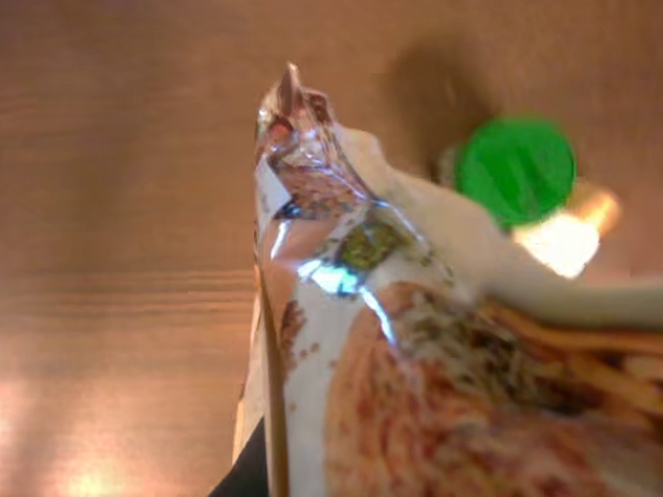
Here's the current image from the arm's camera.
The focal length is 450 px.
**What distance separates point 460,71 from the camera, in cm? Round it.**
~33 cm.

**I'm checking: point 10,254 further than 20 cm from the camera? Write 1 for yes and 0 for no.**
1

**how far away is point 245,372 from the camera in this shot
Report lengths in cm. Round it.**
~38 cm.

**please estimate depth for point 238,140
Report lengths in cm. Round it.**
~35 cm.

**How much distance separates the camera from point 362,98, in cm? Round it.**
~34 cm.

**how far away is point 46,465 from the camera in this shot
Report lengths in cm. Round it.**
~41 cm.

